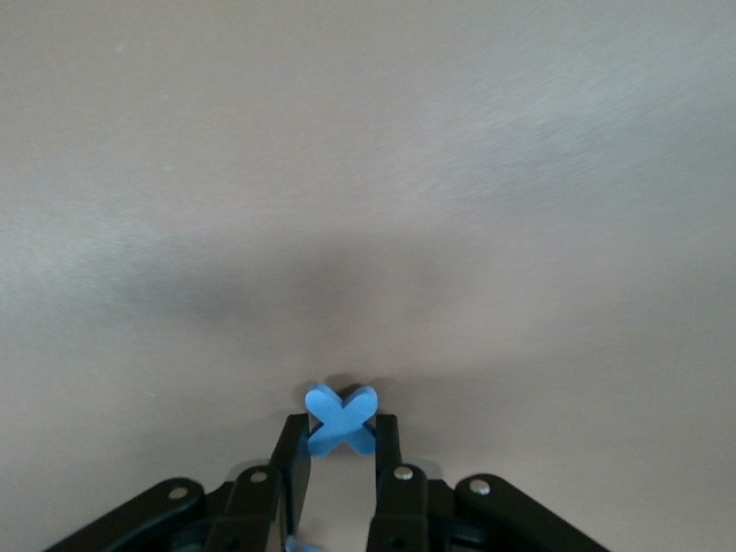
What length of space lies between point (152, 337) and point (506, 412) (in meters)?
0.134

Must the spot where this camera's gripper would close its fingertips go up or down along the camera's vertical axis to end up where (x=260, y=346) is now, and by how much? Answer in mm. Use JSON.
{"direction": "up", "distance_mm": 35}

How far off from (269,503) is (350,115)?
0.120 meters

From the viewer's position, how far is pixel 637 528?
169mm

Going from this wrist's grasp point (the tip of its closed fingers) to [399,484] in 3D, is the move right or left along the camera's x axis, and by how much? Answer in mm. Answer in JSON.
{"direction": "right", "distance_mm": 18}

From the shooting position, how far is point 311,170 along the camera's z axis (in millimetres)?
154

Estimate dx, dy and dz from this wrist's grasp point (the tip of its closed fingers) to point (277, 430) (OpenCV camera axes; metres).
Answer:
(-0.024, -0.002, 0.003)

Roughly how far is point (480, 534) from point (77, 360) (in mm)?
152

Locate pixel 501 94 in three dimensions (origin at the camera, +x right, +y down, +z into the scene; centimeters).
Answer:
(4.4, -6.2, 14.9)

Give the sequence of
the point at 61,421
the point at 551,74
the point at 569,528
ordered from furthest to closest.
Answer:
the point at 61,421 → the point at 551,74 → the point at 569,528

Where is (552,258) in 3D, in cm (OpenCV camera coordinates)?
(6.4, -0.7, 15.7)

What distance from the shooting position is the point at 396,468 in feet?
0.388

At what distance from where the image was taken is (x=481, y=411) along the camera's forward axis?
0.539ft

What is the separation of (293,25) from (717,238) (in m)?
0.163

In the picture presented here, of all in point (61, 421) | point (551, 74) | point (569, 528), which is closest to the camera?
point (569, 528)

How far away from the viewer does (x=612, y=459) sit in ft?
0.544

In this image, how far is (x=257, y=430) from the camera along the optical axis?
167mm

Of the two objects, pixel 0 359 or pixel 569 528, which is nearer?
pixel 569 528

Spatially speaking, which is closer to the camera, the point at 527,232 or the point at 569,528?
the point at 569,528

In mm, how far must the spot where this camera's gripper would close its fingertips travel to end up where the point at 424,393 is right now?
35

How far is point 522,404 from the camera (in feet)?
0.537

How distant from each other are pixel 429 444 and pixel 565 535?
0.078m

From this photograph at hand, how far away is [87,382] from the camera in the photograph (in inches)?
6.55

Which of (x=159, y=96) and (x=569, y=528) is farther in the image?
(x=159, y=96)

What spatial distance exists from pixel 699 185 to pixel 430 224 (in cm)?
9.4

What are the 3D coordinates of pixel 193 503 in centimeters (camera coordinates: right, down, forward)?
(-4.2, 5.4, 10.6)

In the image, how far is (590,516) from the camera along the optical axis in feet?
0.554
